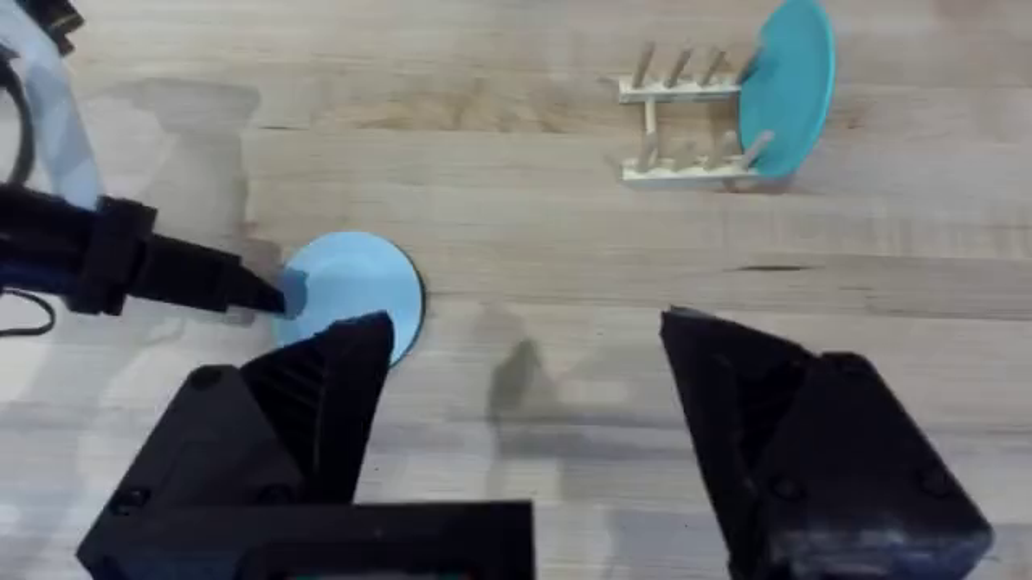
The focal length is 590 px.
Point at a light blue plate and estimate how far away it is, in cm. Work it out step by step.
Location: (349, 276)
Opposite edges: (279, 282), (422, 304)
Size in pixels = √((422 − 279)² + (304 − 282)²) = 145 px
Real size ≈ 11.3 cm
Depth = focal length × real size ÷ size in pixels = 590 × 11.3 ÷ 145 = 46.0 cm
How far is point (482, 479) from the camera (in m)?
0.42
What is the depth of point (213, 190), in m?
0.47
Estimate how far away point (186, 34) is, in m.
0.49
